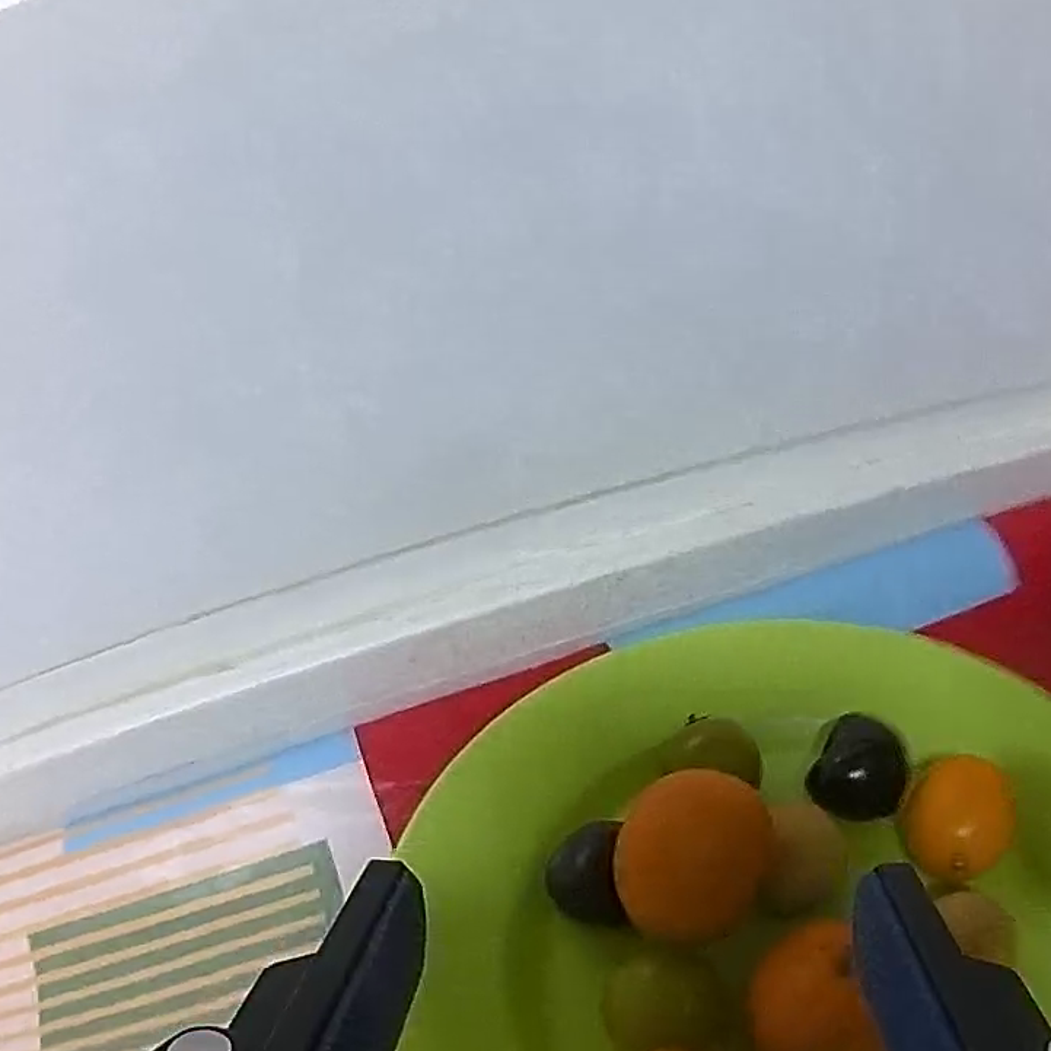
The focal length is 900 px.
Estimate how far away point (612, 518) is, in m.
0.279
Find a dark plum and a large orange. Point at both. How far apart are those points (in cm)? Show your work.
Dark plum: pixel (585, 873), depth: about 21.3 cm
Large orange: pixel (694, 852), depth: about 19.3 cm
Difference in the image plane: about 2.7 cm
Depth difference = 21.3 - 19.3 = 2.0 cm
Distance = sqrt(difference in the image plane^2 + depth difference^2) = sqrt(2.7^2 + 2.0^2) = 3.4 cm
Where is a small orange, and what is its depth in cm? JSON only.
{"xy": [959, 815], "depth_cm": 21.3}
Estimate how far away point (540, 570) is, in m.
0.272
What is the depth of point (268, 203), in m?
0.178
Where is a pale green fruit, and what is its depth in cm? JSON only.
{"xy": [806, 854], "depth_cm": 21.4}
